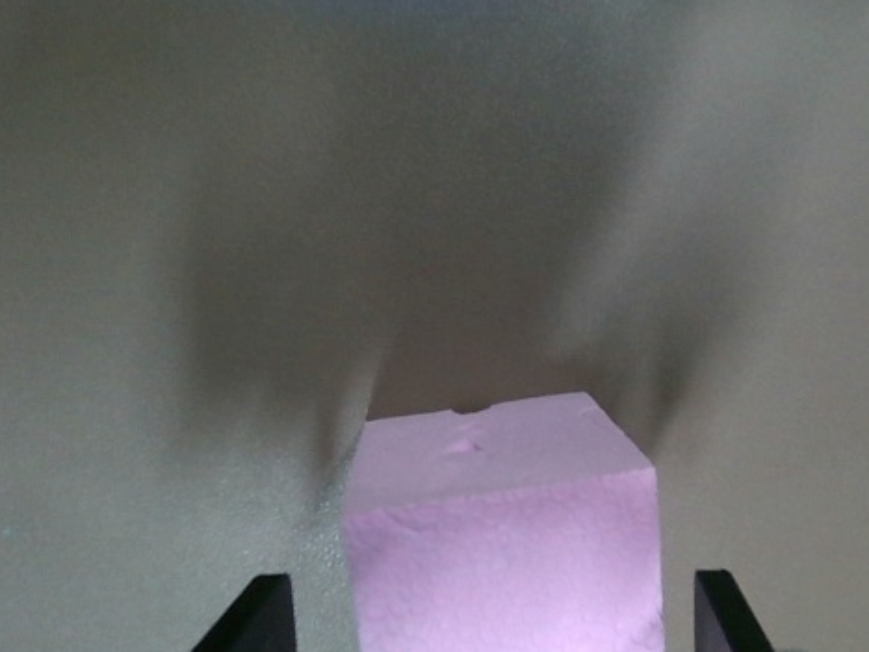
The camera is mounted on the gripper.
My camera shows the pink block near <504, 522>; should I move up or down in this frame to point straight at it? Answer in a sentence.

In the camera picture, the vertical way to aim at the pink block near <504, 522> is up.

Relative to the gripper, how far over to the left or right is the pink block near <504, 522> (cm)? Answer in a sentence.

Taken left-right from the claw, the pink block near <504, 522> is located 0.3 cm to the right.

